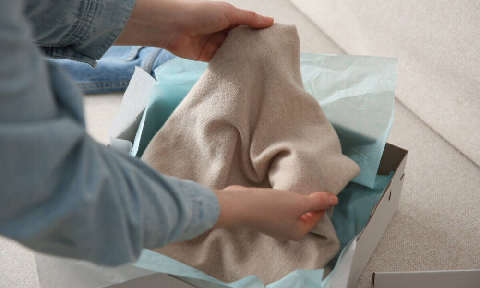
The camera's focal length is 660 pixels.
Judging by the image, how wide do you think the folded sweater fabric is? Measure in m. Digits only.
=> 0.37
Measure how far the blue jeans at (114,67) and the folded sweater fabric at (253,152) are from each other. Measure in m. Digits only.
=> 0.57
